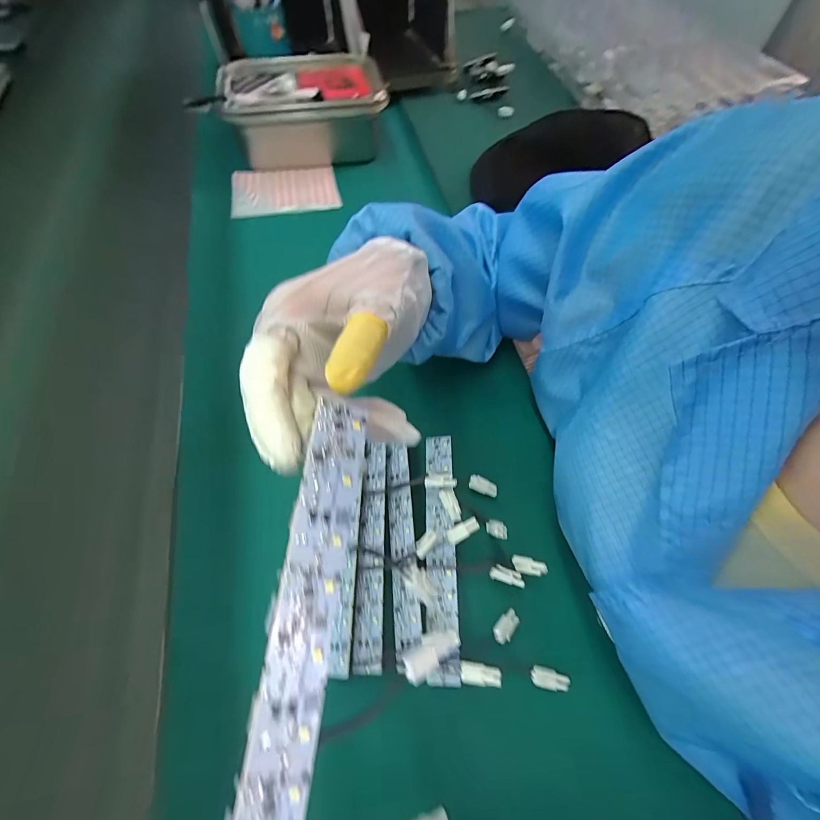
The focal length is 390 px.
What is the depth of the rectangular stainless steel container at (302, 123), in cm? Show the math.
Edge pixels: (218, 110), (389, 101)
Physical span: about 25.8 cm
Span in pixels = sqrt((389 - 218)^2 + (110 - 101)^2) = 171 px
Depth = focal length * physical span / span in pixels = 390 * 25.8 / 171 = 58.8 cm
